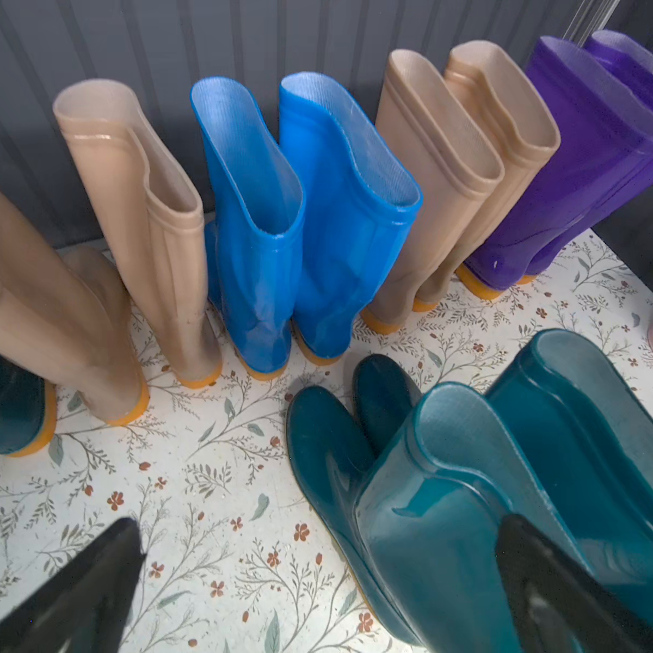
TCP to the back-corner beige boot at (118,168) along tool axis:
241 mm
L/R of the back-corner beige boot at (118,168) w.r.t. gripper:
left
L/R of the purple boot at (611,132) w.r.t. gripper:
right
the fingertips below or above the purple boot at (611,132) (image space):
below
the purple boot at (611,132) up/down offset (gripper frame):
up: 85 mm
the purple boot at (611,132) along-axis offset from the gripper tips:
309 mm
